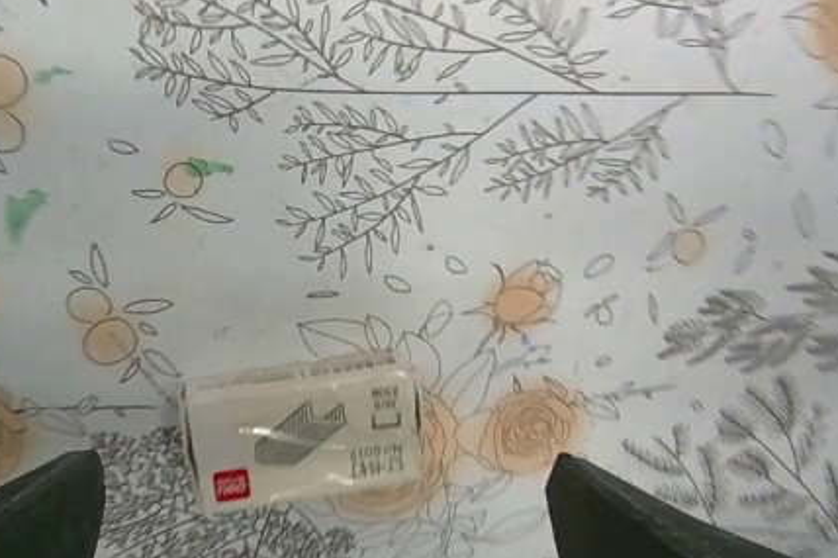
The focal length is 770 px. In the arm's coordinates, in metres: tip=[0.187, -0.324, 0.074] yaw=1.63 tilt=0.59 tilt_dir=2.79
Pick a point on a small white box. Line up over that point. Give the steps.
Small white box: pixel (329, 425)
Spot straight below the gripper: (291, 414)
Gap right in the picture ≈ 0.009 m
Gap up in the picture ≈ -0.004 m
Picture right, in the arm's axes = (cos(yaw), sin(yaw)) = (cos(1.63), sin(1.63)) = (-0.059, 0.998)
Picture up, in the arm's axes = (-sin(yaw), cos(yaw)) = (-0.998, -0.059)
Move = gap right × picture right + gap up × picture up = 0.009 × (-0.059, 0.998) + (-0.004) × (-0.998, -0.059) = (0.003, 0.009) m
New position = tip + move = (0.187, -0.324) + (0.003, 0.009) = (0.190, -0.315) m
Length of the move = √(0.003² + 0.009²) = 0.009 m
Lined up already (within 0.02 m)? 0.009 < 0.02, so yes
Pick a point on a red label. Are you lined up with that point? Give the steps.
Red label: pixel (233, 484)
Spot straight below the gripper: (291, 414)
Gap right in the picture ≈ -0.014 m
Gap up in the picture ≈ -0.017 m
Picture right, in the arm's axes = (cos(yaw), sin(yaw)) = (cos(1.63), sin(1.63)) = (-0.059, 0.998)
Picture up, in the arm's axes = (-sin(yaw), cos(yaw)) = (-0.998, -0.059)
Move = gap right × picture right + gap up × picture up = -0.014 × (-0.059, 0.998) + (-0.017) × (-0.998, -0.059) = (0.018, -0.013) m
New position = tip + move = (0.187, -0.324) + (0.018, -0.013) = (0.205, -0.337) m
Length of the move = √(0.018² + (-0.013)²) = 0.022 m
Lined up (within 0.02 m)? 0.022 ≥ 0.02, so no
